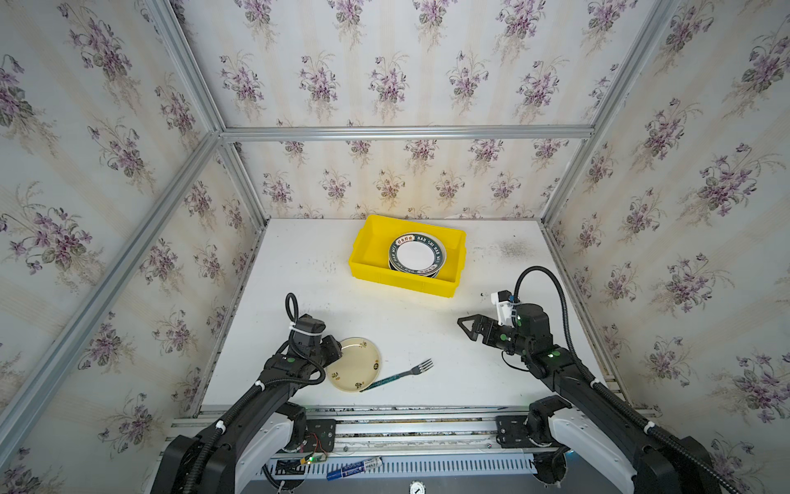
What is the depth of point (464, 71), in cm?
89.6
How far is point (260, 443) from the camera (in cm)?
54.1
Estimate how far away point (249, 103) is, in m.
0.961
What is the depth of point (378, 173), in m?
1.152
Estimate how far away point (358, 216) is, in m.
1.262
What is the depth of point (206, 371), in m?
0.885
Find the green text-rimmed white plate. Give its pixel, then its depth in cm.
(424, 254), 105.1 cm
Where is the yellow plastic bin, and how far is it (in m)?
(368, 260), 1.119 m
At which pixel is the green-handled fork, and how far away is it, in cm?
(427, 364), 84.7 cm
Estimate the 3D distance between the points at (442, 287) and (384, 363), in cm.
29.2
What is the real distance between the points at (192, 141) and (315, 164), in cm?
38.5
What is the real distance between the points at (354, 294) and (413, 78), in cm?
70.9
